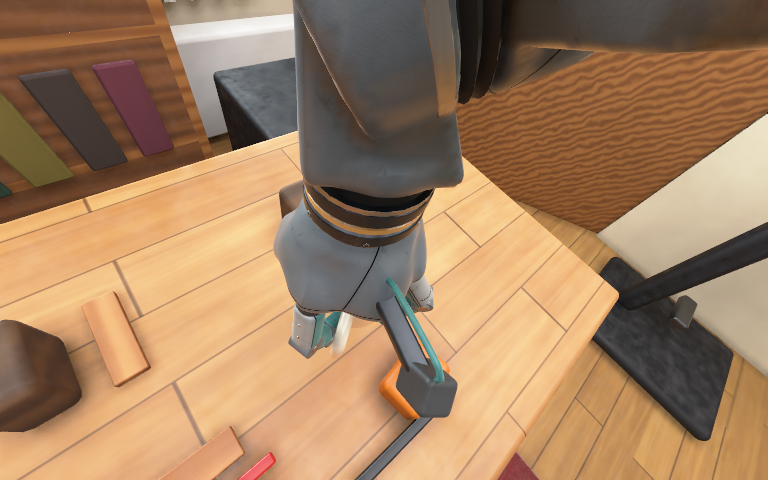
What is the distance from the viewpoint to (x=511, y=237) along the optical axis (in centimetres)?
60.3

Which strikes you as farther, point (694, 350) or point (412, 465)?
point (694, 350)

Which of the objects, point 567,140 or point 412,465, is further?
point 567,140

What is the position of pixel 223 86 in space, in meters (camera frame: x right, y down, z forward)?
(-0.506, -0.484, 0.947)

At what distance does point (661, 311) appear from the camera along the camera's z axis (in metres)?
1.45

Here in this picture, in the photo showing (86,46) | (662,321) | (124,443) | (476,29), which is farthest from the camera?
(662,321)

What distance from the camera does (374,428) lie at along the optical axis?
377 millimetres

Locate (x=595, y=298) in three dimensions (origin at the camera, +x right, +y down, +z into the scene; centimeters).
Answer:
(39.6, 10.9, 56.2)

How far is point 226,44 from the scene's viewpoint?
1207 millimetres

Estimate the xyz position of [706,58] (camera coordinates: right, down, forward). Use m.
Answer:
(1.117, -0.628, 1.040)

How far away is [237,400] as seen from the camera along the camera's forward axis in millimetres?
364

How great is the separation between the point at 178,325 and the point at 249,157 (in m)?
0.33

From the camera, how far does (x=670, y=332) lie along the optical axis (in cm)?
139.1

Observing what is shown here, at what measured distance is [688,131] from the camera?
1.22 m

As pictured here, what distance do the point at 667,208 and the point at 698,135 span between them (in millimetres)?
354

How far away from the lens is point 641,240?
157.4 cm

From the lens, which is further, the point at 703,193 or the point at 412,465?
the point at 703,193

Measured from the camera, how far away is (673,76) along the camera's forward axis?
3.626 feet

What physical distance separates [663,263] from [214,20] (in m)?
2.45

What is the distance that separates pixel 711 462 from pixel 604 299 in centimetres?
128.5

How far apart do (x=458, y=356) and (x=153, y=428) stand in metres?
0.39

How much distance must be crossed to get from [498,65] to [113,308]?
0.50 metres

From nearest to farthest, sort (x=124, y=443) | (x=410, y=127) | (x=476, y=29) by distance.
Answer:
1. (x=476, y=29)
2. (x=410, y=127)
3. (x=124, y=443)
